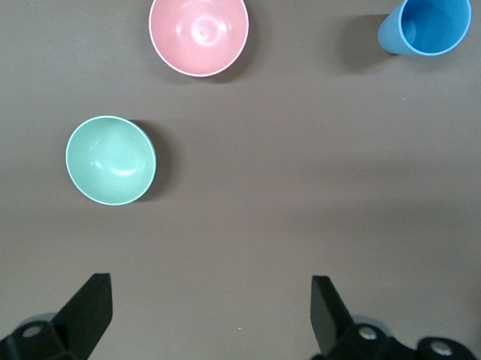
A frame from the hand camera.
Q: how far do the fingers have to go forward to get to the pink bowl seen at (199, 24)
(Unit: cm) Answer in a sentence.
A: The axial distance from the jaws to the pink bowl seen at (199, 24) is 36.0 cm.
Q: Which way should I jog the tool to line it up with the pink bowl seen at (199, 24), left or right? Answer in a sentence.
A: To grasp the pink bowl seen at (199, 24), the jaws have to slide left.
